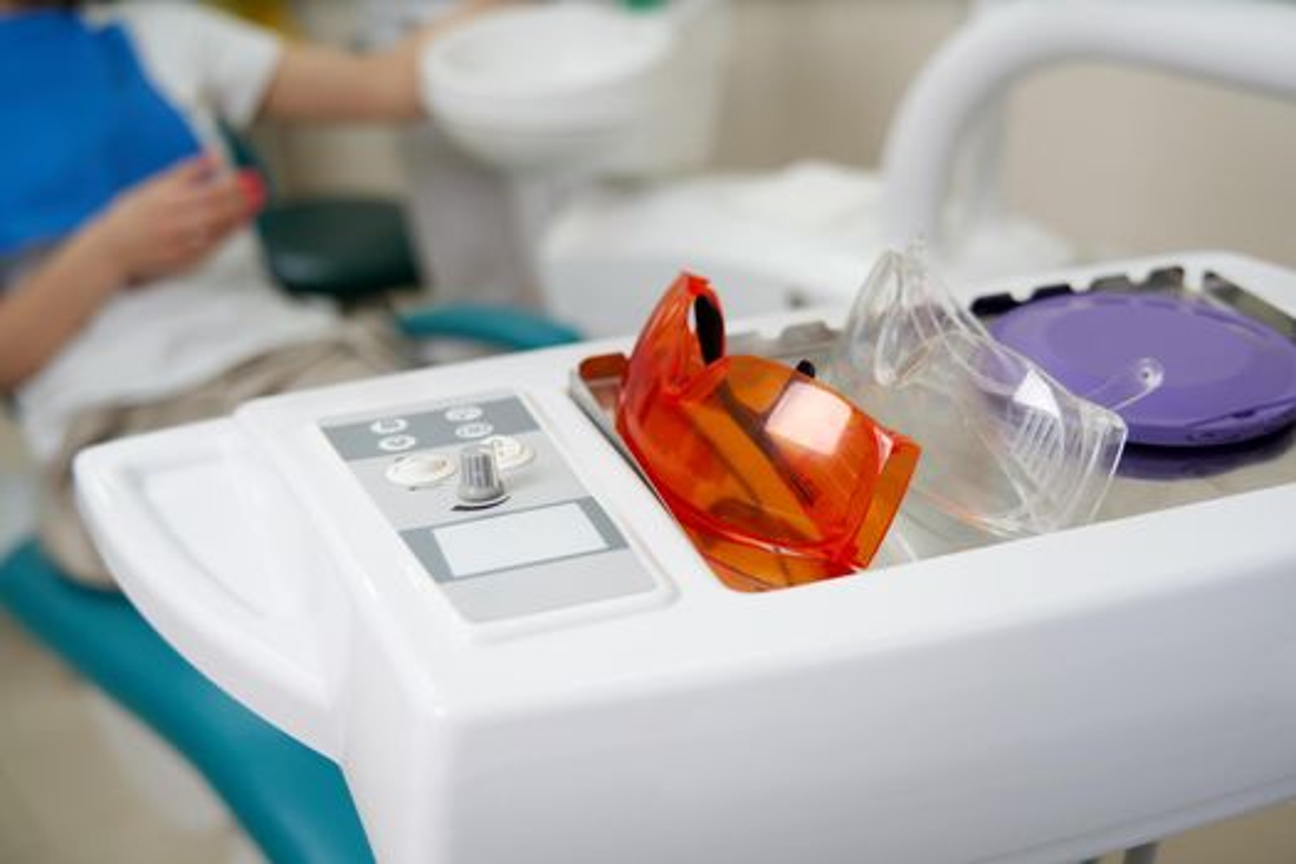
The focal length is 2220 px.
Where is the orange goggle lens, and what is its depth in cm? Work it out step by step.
Location: (756, 452)
Edges: (638, 341), (870, 559)
Size in the image = √((870 - 638)² + (559 - 341)²) = 318 px
Real size ≈ 13.3 cm
Depth = focal length × real size / size in the image = 2220 × 13.3 / 318 = 92.8 cm
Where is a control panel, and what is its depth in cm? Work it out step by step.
Location: (490, 507)
Edges: (332, 418), (650, 591)
Size in the image = √((650 - 332)² + (591 - 418)²) = 362 px
Real size ≈ 15.0 cm
Depth = focal length × real size / size in the image = 2220 × 15.0 / 362 = 92.0 cm
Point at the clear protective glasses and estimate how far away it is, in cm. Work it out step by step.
Location: (978, 408)
Edges: (852, 309), (1097, 504)
Size in the image = √((1097 - 852)² + (504 - 309)²) = 313 px
Real size ≈ 13.8 cm
Depth = focal length × real size / size in the image = 2220 × 13.8 / 313 = 97.9 cm
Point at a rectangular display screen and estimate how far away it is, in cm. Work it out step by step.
Location: (519, 539)
Edges: (443, 551), (596, 529)
Size in the image = √((596 - 443)² + (551 - 529)²) = 155 px
Real size ≈ 6.2 cm
Depth = focal length × real size / size in the image = 2220 × 6.2 / 155 = 88.8 cm
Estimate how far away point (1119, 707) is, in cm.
86.9
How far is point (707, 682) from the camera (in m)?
0.82
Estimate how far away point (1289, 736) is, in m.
0.91
